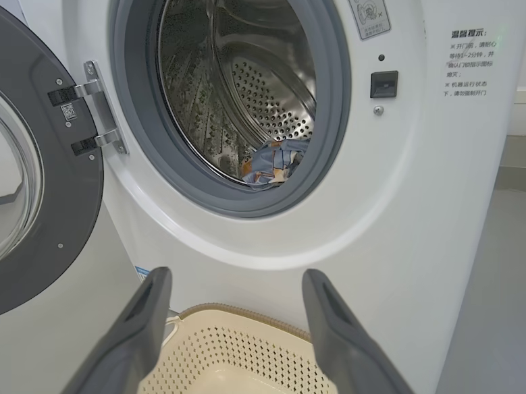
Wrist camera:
Which side edge of the image is the printed notice not close to, left or right?
left

With pixel x increasing to the right, is the image centre's x minus the washing machine near (42, 127)'s x-coordinate positive or negative?
positive

